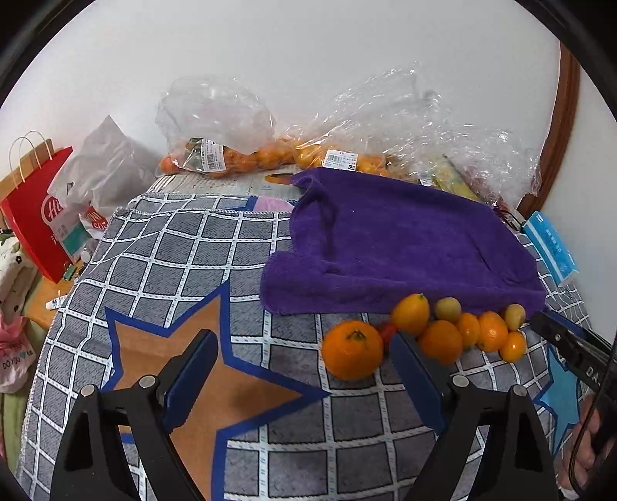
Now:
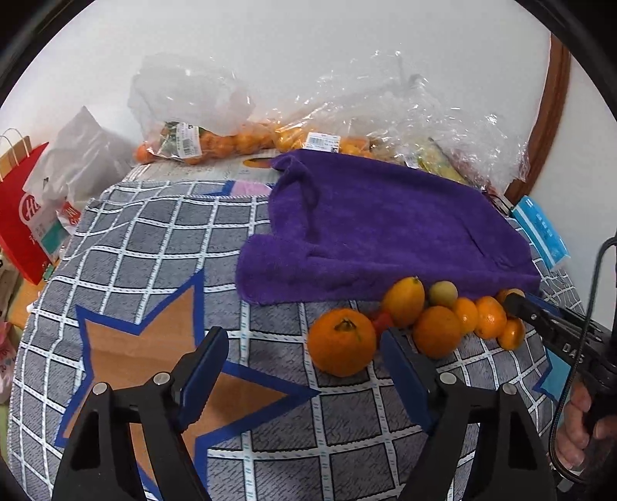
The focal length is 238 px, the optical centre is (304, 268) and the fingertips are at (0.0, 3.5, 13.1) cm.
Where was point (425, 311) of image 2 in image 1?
[430, 325]
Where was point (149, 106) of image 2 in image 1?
[176, 124]
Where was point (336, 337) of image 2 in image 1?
[347, 345]
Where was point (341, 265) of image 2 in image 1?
[354, 281]
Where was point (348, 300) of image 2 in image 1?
[359, 313]
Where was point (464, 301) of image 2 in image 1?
[468, 316]
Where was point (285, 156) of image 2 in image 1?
[306, 175]
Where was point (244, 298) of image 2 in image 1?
[267, 308]
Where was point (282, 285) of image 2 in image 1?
[301, 298]
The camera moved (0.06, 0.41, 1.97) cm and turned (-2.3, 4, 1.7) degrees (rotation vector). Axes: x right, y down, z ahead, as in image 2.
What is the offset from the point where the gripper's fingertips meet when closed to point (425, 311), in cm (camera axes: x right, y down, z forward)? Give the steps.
Same point in image 1: (430, 325)
Lens distortion: too large to triangulate
Depth ≈ 16.1 cm
Right of the camera ≈ 9.2 cm
Down from the camera ≈ 3.3 cm
From the fingertips = (right, down, depth) − fingertips = (9.2, 3.3, 16.1) − (0.0, 3.5, 13.1) = (9.2, -0.2, 3.0) cm
Between the fingers? no
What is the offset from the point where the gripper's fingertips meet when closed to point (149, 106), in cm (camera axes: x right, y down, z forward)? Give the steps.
Same point in image 1: (176, 124)
Lens distortion: too large to triangulate
Depth ≈ 16.9 cm
Right of the camera ≈ -16.6 cm
Down from the camera ≈ -17.3 cm
From the fingertips = (right, down, depth) − fingertips = (-16.6, -17.3, 16.9) − (0.0, 3.5, 13.1) = (-16.6, -20.8, 3.8) cm
Between the fingers? no
